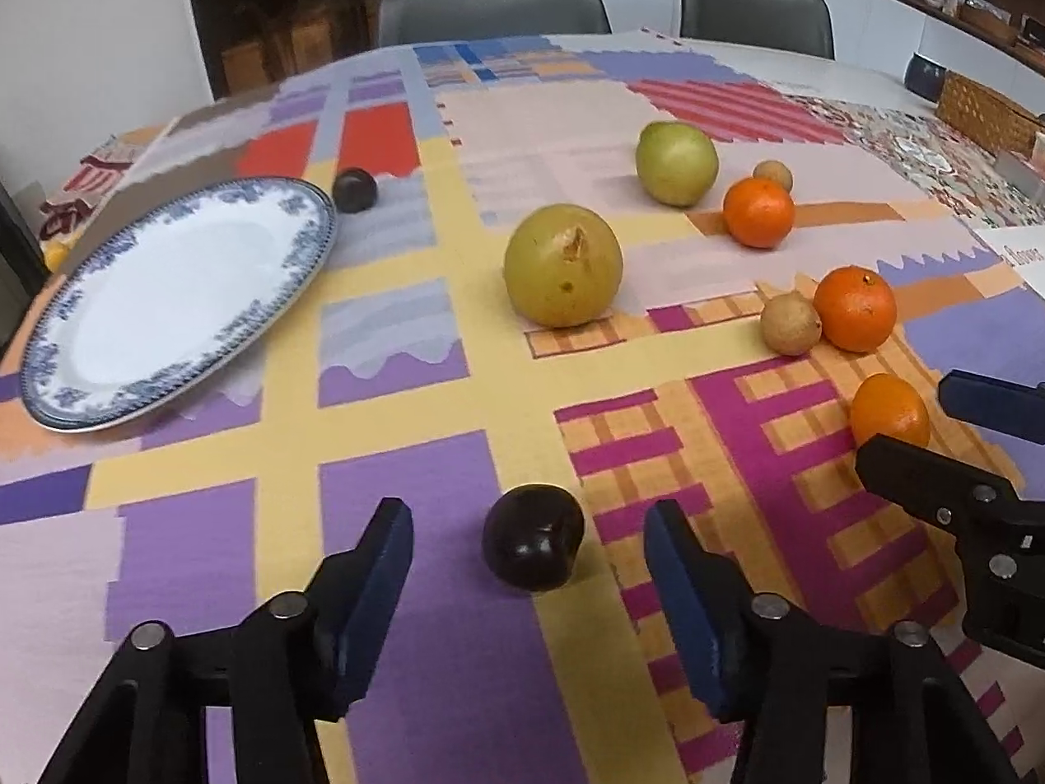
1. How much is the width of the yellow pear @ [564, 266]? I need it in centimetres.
4.6 centimetres
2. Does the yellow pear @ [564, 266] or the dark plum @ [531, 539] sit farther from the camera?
the yellow pear
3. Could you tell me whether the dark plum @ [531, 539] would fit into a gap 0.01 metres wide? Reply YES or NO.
NO
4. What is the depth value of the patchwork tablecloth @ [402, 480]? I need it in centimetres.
16.3 centimetres
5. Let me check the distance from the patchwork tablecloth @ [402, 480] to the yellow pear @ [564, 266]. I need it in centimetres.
9.3 centimetres
